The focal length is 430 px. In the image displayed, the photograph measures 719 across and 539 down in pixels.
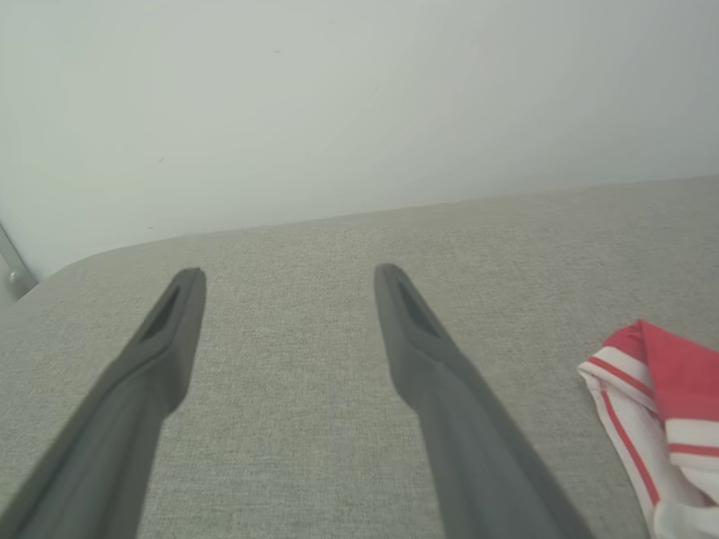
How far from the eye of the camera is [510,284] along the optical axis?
0.31m

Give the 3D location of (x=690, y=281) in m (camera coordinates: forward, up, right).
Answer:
(0.292, -0.007, 0.213)

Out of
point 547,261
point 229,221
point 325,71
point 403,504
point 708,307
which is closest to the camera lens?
point 403,504

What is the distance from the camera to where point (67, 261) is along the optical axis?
2.414 ft

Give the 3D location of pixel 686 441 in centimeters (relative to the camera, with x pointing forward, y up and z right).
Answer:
(17.8, -6.7, 12.7)

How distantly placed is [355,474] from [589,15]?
0.57 meters

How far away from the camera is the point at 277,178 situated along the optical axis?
24.82 inches

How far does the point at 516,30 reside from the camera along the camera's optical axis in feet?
1.71

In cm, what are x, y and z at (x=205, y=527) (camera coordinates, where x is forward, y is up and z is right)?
(19.5, -12.1, -7.2)

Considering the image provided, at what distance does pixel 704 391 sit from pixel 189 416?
24.8 cm

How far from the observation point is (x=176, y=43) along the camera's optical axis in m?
0.52

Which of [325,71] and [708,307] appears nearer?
[708,307]

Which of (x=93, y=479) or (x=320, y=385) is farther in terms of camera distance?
(x=320, y=385)

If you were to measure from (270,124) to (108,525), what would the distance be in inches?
23.06

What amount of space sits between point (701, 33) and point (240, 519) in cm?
69.8

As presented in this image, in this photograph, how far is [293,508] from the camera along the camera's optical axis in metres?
0.20

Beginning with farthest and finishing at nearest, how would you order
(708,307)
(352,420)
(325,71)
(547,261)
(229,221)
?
(229,221) → (325,71) → (547,261) → (708,307) → (352,420)

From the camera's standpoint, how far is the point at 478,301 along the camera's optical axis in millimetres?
300

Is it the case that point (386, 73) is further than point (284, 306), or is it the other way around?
point (386, 73)

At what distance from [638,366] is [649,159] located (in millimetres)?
519

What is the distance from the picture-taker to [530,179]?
627 mm

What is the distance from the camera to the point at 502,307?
29.1 centimetres

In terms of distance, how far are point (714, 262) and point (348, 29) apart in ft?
1.46
